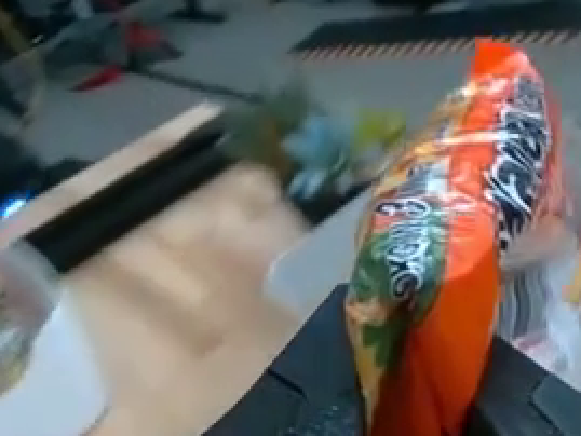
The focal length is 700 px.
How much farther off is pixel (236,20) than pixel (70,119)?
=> I'd say 60 centimeters.
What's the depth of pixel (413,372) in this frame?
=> I'd say 7 centimeters.
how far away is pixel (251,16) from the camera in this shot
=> It's 422 centimeters away.
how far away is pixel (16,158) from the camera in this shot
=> Approximately 202 centimeters.
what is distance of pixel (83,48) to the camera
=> Maybe 462 centimeters.
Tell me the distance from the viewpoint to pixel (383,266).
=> Around 8 centimeters.
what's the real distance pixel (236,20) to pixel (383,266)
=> 433 centimeters or so.
